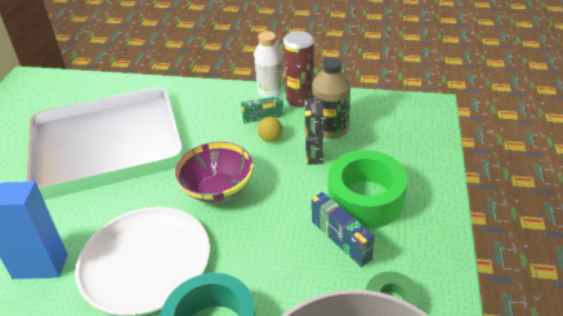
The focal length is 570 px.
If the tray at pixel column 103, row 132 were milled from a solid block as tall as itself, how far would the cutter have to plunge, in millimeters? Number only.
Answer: 21
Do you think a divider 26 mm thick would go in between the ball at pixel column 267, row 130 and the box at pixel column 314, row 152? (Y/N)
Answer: Y.
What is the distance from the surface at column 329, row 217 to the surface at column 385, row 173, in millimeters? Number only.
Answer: 130
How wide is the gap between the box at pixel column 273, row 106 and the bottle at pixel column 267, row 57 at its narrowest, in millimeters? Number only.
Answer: 48
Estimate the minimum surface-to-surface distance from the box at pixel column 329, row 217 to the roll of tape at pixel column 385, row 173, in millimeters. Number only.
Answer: 12
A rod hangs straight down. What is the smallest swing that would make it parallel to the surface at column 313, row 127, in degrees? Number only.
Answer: 0
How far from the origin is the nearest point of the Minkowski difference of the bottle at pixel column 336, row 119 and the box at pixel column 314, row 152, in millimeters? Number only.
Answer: 26
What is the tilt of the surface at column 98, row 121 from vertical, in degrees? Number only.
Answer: 90
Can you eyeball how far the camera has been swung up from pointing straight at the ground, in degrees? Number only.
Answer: 47
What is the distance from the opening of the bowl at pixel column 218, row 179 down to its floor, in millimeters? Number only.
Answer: 42
